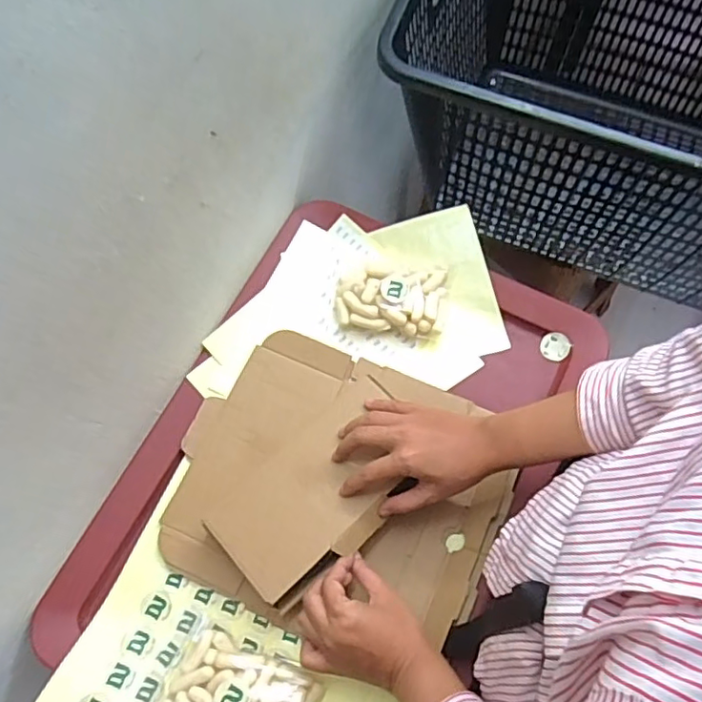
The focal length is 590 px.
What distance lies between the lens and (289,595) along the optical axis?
494 millimetres

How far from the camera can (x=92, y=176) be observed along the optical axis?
1.243ft

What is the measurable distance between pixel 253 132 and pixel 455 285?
0.25m

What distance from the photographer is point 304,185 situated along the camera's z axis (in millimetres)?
662

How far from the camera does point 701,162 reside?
0.50m

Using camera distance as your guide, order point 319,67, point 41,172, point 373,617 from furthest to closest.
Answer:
point 319,67 → point 373,617 → point 41,172

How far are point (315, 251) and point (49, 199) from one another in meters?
0.32

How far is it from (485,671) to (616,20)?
2.889 ft

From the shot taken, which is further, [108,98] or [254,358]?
[254,358]

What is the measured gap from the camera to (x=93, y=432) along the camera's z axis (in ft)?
1.64

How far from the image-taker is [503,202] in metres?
0.71

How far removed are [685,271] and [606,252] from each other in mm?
96

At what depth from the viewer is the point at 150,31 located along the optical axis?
373 mm

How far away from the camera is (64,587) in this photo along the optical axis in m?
0.54

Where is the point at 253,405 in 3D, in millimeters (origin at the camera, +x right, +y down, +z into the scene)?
(-97, 56, 600)

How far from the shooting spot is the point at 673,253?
65.9 cm

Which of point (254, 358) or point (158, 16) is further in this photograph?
point (254, 358)

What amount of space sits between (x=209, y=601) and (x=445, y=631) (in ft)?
0.71

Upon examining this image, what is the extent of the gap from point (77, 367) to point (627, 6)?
857 mm

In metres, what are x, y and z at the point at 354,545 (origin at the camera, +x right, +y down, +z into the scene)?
(0.004, 0.168, 0.502)

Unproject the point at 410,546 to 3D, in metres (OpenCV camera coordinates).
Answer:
(0.056, 0.181, 0.535)

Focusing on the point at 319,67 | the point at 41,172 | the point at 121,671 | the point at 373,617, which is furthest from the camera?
the point at 319,67

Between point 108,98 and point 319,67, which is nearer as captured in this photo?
point 108,98
